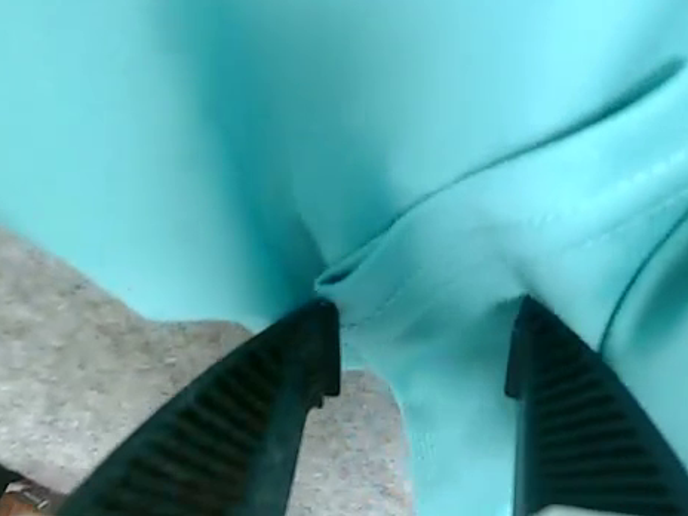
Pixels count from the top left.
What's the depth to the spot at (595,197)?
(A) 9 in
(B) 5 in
(B) 5 in
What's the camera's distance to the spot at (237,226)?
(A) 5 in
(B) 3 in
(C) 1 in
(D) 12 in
(A) 5 in
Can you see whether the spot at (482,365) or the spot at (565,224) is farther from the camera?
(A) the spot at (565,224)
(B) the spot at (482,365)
(B) the spot at (482,365)
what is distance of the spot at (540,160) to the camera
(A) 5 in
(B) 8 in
(A) 5 in
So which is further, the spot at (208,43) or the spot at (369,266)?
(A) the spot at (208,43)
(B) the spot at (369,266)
(B) the spot at (369,266)
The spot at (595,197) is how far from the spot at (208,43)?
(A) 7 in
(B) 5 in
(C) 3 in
(C) 3 in
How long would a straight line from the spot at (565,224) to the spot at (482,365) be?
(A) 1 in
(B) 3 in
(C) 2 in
(C) 2 in
